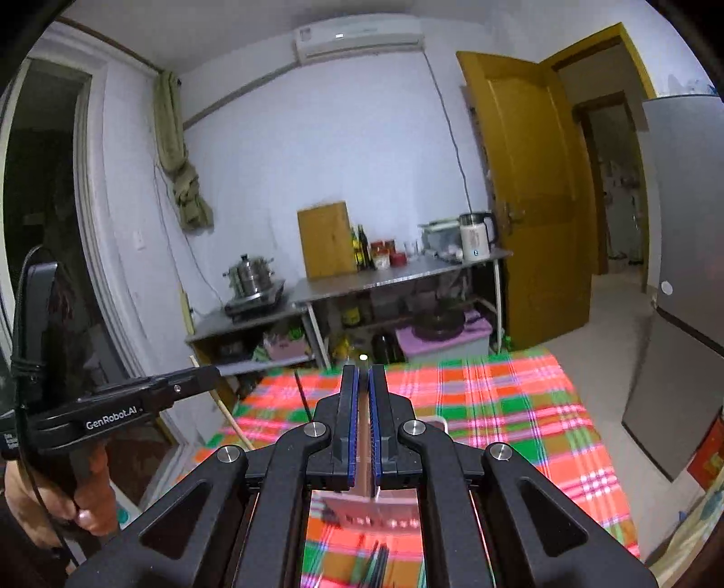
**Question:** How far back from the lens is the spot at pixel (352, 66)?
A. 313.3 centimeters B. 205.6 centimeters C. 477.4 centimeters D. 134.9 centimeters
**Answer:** D.

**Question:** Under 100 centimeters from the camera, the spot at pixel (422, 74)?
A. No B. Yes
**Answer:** A.

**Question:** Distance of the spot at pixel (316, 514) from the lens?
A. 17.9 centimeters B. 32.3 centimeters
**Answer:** B.

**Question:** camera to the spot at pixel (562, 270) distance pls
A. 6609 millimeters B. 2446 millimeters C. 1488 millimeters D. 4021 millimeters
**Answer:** C.

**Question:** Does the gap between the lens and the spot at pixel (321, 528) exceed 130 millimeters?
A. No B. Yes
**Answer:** B.

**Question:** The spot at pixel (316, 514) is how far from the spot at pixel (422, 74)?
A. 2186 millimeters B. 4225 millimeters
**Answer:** A.

